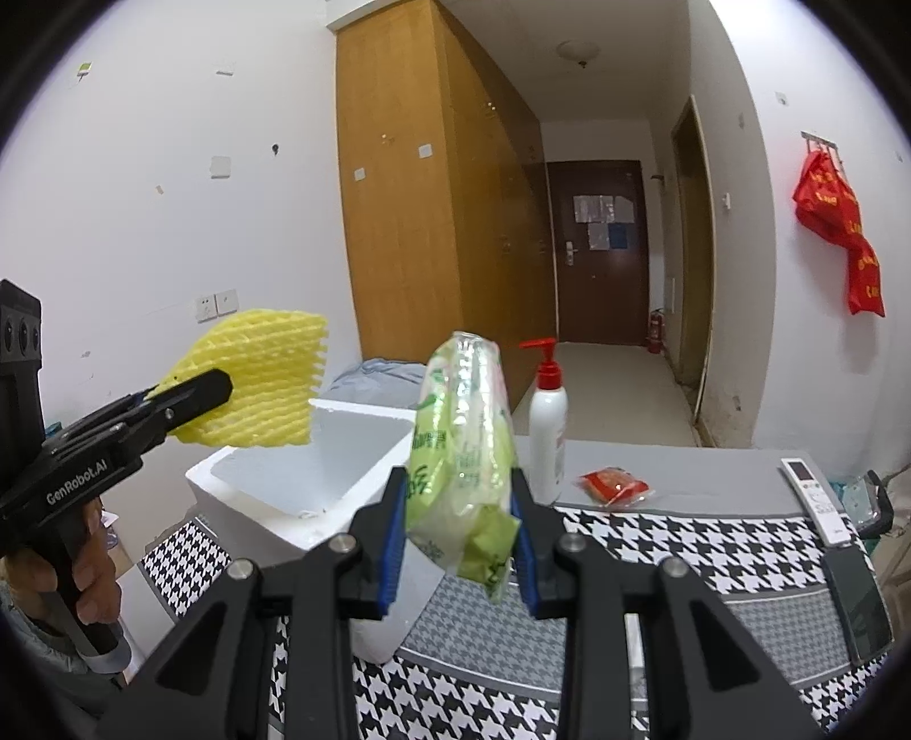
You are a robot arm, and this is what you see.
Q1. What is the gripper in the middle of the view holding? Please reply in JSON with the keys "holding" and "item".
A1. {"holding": true, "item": "green and white plastic package"}

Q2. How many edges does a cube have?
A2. A cube has 12 edges.

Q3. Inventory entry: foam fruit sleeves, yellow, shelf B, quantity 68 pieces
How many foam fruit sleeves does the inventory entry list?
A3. The entry lists 68 pieces.

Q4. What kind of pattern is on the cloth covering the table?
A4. Black and white houndstooth

Q5. What width must the gripper clear to close on the thing at (462, 456)? Use centimetres. Tell me briefly.
A5. Around 3.3 centimetres across.

Q6. i need the depth for the thing at (462, 456)
Use centimetres. Answer in a sentence.
A6. I'd estimate 10.2 centimetres.

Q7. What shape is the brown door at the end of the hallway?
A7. The door is a tall upright rectangle.

